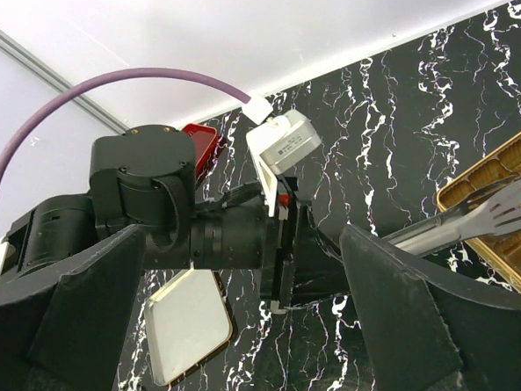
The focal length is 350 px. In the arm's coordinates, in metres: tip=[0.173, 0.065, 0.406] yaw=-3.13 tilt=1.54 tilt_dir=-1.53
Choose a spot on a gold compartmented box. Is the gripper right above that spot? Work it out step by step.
Gold compartmented box: at (501, 251)
Going straight down, the gripper lands at: (434, 370)
Offset right in the picture ≈ 0.116 m
Offset up in the picture ≈ 0.115 m
Picture right, in the arm's axes = (cos(yaw), sin(yaw)) = (cos(-3.13), sin(-3.13)) = (-1.000, -0.012)
Picture up, in the arm's axes = (-sin(yaw), cos(yaw)) = (0.012, -1.000)
Move = offset right × picture right + offset up × picture up = 0.116 × (-1.000, -0.012) + 0.115 × (0.012, -1.000) = (-0.115, -0.116) m
Goal = tip + move = (0.173, 0.065) + (-0.115, -0.116) = (0.058, -0.051) m
Distance to move = √((-0.115)² + (-0.116)²) = 0.163 m
Lined up (within 0.02 m)? 0.163 ≥ 0.02, so no
